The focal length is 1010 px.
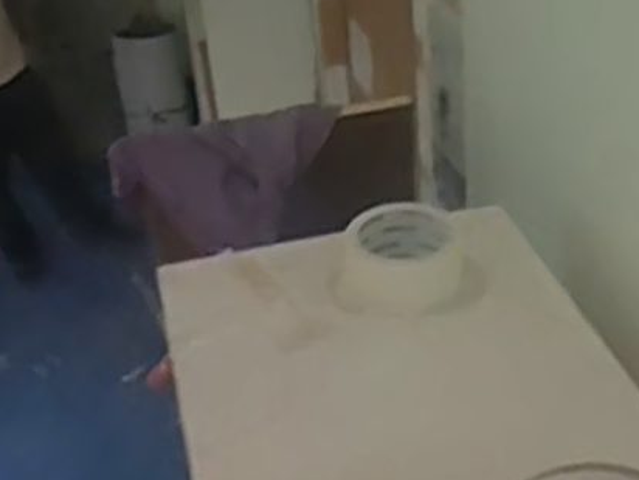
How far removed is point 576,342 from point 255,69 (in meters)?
1.597

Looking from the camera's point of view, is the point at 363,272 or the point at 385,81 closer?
the point at 363,272

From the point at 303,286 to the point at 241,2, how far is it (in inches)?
58.65

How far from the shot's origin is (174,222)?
3.667 ft

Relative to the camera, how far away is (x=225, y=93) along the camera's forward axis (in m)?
2.323

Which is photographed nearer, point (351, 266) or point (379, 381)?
point (379, 381)

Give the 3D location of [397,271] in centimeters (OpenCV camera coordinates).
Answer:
(6.6, 2.6, 85.1)

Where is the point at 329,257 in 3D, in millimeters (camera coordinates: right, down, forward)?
(9, 15, 875)

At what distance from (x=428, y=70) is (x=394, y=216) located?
514 mm

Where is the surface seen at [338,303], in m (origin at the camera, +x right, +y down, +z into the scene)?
(0.016, 0.053, 0.834)

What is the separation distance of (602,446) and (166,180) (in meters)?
0.589

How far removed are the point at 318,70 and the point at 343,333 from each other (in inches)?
58.35

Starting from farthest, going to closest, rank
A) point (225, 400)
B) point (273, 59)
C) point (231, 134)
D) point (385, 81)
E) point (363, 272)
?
point (273, 59), point (385, 81), point (231, 134), point (363, 272), point (225, 400)

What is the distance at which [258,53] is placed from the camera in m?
2.265

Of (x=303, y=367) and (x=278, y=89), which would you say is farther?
(x=278, y=89)

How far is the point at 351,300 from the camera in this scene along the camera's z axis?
837mm

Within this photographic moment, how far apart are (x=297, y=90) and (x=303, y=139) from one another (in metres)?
1.187

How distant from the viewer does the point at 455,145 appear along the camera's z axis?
1285 mm

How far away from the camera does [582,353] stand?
0.783m

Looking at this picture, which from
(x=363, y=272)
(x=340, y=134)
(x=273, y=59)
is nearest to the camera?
(x=363, y=272)

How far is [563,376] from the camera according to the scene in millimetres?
771

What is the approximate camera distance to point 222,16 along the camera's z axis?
2249 millimetres

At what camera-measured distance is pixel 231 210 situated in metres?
1.101
